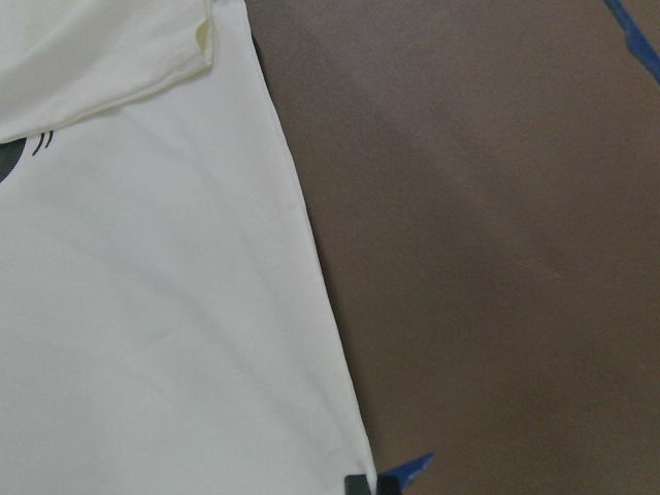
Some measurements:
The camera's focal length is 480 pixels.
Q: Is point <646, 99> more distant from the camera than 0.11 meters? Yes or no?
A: yes
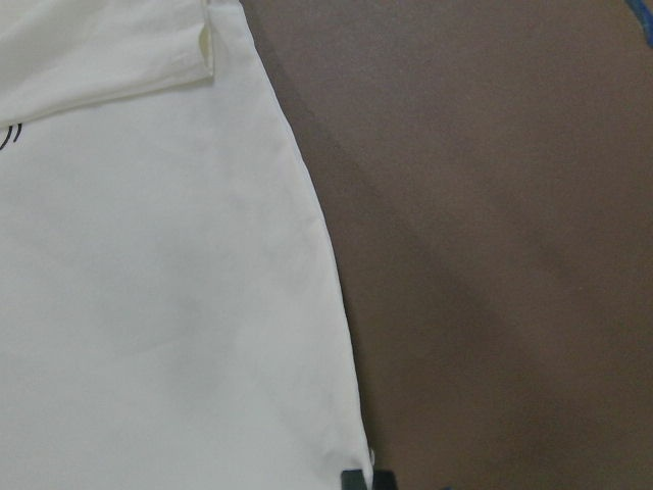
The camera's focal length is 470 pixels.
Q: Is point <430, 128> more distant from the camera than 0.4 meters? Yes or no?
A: no
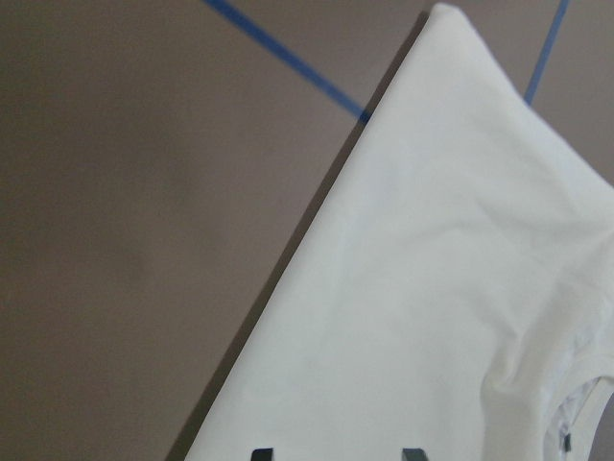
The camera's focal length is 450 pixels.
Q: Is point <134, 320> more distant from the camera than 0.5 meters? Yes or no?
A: no
